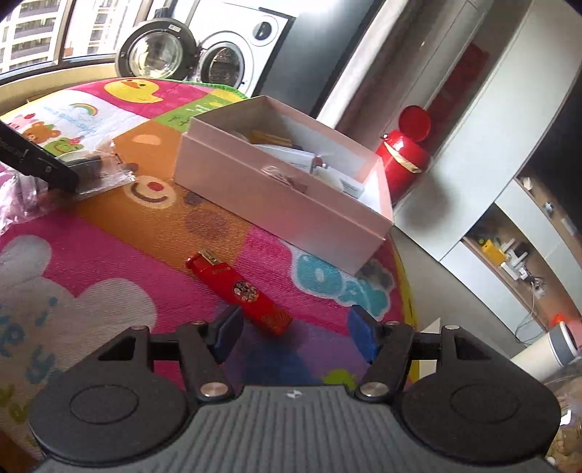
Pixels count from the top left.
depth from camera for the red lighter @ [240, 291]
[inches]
Along the camera's viewing axis, the red lighter @ [240, 291] is 7 inches out.
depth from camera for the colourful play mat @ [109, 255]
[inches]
Along the camera's viewing axis, the colourful play mat @ [109, 255] is 6 inches out.
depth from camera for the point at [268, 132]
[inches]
Along the camera's viewing axis, the point at [268, 132] is 15 inches out.
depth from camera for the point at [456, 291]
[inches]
Along the camera's viewing axis, the point at [456, 291] is 60 inches out.
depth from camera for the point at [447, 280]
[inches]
Along the camera's viewing axis, the point at [447, 280] is 61 inches out.
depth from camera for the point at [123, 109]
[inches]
Along the camera's viewing axis, the point at [123, 109] is 12 inches out.
